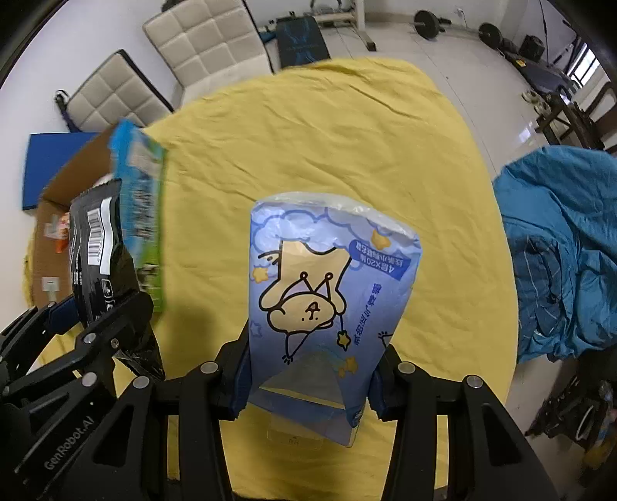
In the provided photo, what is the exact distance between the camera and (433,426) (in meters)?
0.046

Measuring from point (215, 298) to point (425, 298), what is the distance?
221mm

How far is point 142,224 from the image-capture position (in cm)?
25.4

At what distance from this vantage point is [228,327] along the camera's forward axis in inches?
9.63

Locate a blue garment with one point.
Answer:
(558, 251)

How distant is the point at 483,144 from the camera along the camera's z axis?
90.9cm

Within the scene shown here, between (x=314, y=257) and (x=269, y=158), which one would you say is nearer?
(x=314, y=257)

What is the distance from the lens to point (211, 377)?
7.0cm

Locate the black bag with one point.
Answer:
(96,262)

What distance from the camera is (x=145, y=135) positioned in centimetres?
25.1

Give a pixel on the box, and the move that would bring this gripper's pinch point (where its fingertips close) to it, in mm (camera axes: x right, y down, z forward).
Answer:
(139, 200), offset (-216, -110, 119)

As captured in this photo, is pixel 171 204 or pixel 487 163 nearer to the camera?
pixel 171 204

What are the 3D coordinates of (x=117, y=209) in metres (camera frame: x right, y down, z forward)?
(-0.104, -0.027, 0.100)

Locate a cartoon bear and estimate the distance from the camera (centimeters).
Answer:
(328, 292), 7.6 centimeters

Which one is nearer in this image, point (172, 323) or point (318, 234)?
point (318, 234)

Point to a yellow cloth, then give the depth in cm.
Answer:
(308, 135), 26.1 cm

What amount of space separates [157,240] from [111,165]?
0.398ft

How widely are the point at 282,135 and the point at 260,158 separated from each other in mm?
41

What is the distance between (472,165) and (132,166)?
42.4cm

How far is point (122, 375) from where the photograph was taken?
26.5 cm

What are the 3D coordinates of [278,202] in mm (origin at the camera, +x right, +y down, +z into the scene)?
(-9, -17, 74)

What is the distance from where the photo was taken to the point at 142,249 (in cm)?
24.9
